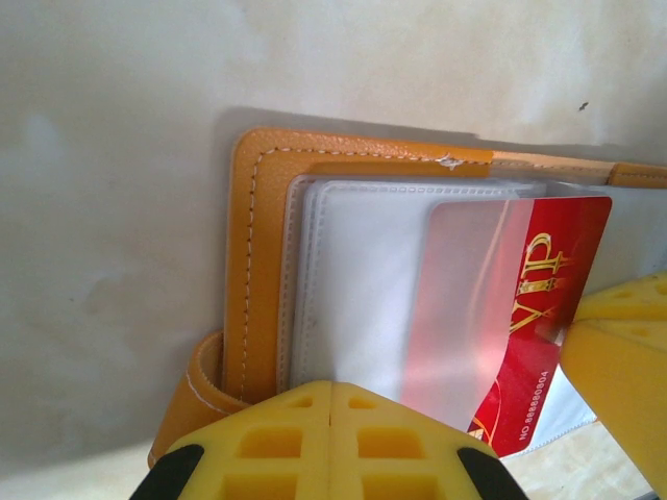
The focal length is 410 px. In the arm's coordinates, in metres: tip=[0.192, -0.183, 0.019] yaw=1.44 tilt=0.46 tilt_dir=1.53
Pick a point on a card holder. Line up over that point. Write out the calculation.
Card holder: pixel (255, 260)
Where the gripper would land: (313, 378)
Error right in the image ≈ -0.014 m
Error up in the image ≈ 0.037 m
Image right, in the arm's axes = (cos(yaw), sin(yaw)) = (cos(1.44), sin(1.44)) = (0.130, 0.991)
Image up, in the arm's axes = (-sin(yaw), cos(yaw)) = (-0.991, 0.130)
Move = error right × image right + error up × image up = -0.014 × (0.130, 0.991) + 0.037 × (-0.991, 0.130) = (-0.038, -0.009) m
Target = tip + move = (0.192, -0.183) + (-0.038, -0.009) = (0.154, -0.192) m
Length of the move = √((-0.038)² + (-0.009)²) = 0.039 m
Lined up before the move (within 0.02 m)? 0.039 ≥ 0.02, so no
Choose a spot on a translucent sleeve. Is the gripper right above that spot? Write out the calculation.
Translucent sleeve: pixel (365, 292)
Where the gripper would land: (313, 378)
Error right in the image ≈ 0.007 m
Error up in the image ≈ 0.028 m
Image right, in the arm's axes = (cos(yaw), sin(yaw)) = (cos(1.44), sin(1.44)) = (0.130, 0.991)
Image up, in the arm's axes = (-sin(yaw), cos(yaw)) = (-0.991, 0.130)
Move = error right × image right + error up × image up = 0.007 × (0.130, 0.991) + 0.028 × (-0.991, 0.130) = (-0.027, 0.011) m
Target = tip + move = (0.192, -0.183) + (-0.027, 0.011) = (0.165, -0.172) m
Length of the move = √((-0.027)² + 0.011²) = 0.029 m
Lined up (within 0.02 m)? 0.029 ≥ 0.02, so no
